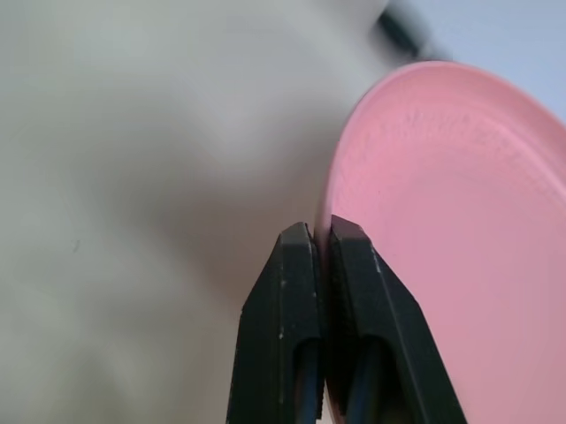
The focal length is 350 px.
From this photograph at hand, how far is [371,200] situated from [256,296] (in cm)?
8.0

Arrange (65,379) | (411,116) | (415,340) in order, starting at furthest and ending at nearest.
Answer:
(411,116) > (65,379) > (415,340)

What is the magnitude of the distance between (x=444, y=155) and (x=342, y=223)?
11.0 cm

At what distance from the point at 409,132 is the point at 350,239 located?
9.7 centimetres

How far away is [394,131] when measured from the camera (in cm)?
14.8

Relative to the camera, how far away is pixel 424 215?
0.150 meters

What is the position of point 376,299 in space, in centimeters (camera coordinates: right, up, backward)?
(1.8, -1.6, -6.4)

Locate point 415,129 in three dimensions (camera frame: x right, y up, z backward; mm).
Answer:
(61, 37, -156)

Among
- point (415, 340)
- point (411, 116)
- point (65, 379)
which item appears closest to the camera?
point (415, 340)

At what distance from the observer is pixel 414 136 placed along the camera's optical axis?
0.513ft

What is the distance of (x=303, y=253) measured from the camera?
2.88 inches

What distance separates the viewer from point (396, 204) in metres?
0.143

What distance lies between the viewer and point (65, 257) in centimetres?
12.7

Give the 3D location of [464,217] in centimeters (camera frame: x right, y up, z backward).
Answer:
(8.8, -0.3, -16.5)

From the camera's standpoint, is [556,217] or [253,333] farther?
[556,217]

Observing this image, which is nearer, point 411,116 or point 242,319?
point 242,319

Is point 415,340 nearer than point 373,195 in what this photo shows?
Yes

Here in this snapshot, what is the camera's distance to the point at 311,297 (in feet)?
0.209

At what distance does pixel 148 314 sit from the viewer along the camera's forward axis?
13.4 cm

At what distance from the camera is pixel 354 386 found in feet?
0.205

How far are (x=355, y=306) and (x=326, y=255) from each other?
0.062 feet

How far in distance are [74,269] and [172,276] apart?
0.119ft
